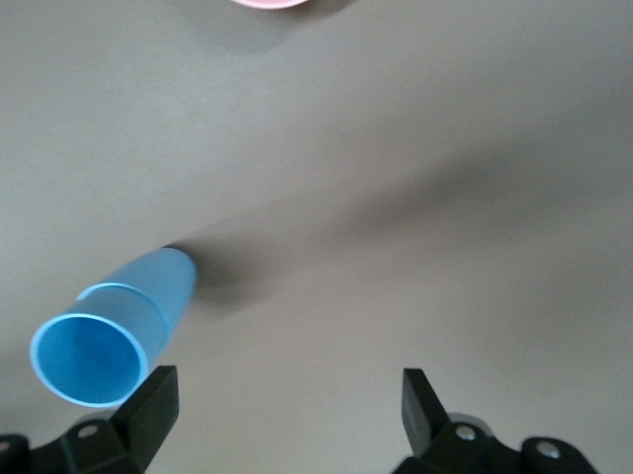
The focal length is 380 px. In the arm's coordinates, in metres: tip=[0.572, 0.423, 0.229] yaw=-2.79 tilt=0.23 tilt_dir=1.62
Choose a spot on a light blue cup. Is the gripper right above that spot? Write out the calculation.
Light blue cup: at (97, 350)
Spot straight below the gripper: (321, 221)
Offset right in the image ~ -0.184 m
Offset up in the image ~ -0.083 m
Image right, in the arm's axes = (cos(yaw), sin(yaw)) = (cos(-2.79), sin(-2.79)) = (-0.939, -0.344)
Image up, in the arm's axes = (-sin(yaw), cos(yaw)) = (0.344, -0.939)
Move = offset right * image right + offset up * image up = -0.184 * (-0.939, -0.344) + (-0.083) * (0.344, -0.939) = (0.144, 0.141) m
New position = tip + move = (0.572, 0.423) + (0.144, 0.141) = (0.716, 0.564) m
Length of the move = sqrt(0.144**2 + 0.141**2) = 0.202 m
Lined up (within 0.02 m)? 0.202 >= 0.02, so no
